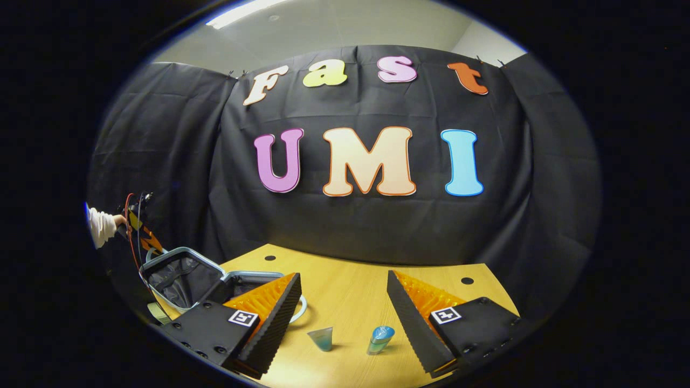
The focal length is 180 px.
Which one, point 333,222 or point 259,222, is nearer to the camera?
point 333,222

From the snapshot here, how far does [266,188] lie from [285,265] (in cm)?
41.5

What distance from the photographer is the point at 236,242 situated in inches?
33.88

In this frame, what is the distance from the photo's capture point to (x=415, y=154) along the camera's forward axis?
0.625m

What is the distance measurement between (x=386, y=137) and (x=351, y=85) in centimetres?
39.8

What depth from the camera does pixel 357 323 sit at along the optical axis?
36.4 centimetres

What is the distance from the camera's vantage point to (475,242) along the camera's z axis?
1.877 ft

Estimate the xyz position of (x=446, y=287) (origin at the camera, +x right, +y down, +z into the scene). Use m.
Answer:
(0.374, 0.370, 0.475)

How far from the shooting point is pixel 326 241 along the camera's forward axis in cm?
73.7

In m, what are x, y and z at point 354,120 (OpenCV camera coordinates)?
(0.043, -0.390, 0.684)

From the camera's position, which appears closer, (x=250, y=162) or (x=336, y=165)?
(x=336, y=165)

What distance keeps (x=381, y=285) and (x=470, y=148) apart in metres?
0.722

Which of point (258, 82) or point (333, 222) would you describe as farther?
point (258, 82)

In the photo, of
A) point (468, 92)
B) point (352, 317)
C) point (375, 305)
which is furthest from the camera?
point (468, 92)

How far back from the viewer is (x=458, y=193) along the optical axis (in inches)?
22.55

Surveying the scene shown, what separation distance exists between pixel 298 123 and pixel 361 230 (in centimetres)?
62.7

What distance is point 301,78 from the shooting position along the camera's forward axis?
0.749 m

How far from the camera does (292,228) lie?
2.532 ft

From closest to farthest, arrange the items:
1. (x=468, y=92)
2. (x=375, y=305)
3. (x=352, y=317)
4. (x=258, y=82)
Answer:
1. (x=352, y=317)
2. (x=375, y=305)
3. (x=468, y=92)
4. (x=258, y=82)

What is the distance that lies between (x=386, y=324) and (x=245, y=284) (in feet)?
1.592

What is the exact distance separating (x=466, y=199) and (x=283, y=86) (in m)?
1.153

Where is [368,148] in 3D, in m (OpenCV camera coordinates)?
(0.097, -0.234, 0.665)

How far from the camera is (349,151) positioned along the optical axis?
0.673 m
